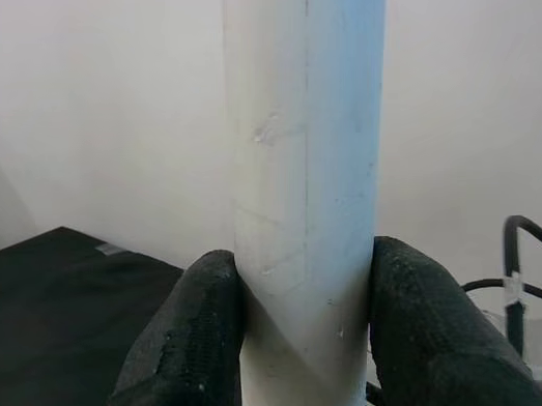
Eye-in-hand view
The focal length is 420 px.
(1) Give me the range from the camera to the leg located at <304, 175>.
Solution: about 7.4 centimeters
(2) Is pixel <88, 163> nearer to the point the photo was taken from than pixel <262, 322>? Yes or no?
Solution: no
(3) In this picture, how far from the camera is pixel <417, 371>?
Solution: about 6.4 centimeters
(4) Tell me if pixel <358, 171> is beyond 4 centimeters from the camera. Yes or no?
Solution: yes
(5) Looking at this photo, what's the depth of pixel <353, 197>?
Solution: about 7.7 centimeters
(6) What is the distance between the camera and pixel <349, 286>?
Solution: about 8.1 centimeters
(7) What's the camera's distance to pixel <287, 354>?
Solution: about 8.4 centimeters
